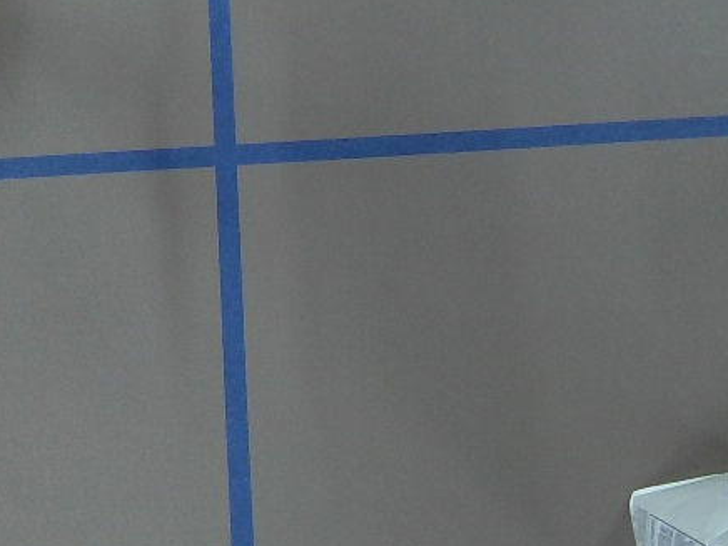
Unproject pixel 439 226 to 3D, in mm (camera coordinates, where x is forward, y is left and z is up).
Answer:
(356, -35, 21)

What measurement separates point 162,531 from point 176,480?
0.076ft

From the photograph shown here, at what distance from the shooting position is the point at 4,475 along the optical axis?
0.353 m

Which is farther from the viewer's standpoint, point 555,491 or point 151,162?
point 151,162

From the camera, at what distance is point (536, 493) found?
338 mm

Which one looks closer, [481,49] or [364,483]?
[364,483]

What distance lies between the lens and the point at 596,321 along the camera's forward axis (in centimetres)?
34.6

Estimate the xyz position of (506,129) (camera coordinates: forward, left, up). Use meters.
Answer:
(0.360, -0.066, 0.067)

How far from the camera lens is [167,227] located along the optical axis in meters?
0.363

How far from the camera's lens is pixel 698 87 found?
35.8 centimetres

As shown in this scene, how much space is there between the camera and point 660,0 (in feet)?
1.194

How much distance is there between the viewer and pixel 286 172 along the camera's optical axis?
0.363m

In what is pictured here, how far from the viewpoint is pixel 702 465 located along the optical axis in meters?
0.336

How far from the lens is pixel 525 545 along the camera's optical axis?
1.102 ft

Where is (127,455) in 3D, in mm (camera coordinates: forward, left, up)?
(351, 105, -81)

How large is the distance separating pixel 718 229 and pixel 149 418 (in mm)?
273

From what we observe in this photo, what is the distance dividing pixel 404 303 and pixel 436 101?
0.096 meters

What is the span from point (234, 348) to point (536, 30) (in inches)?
8.02

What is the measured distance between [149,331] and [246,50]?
0.137 metres

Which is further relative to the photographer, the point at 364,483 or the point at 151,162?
the point at 151,162
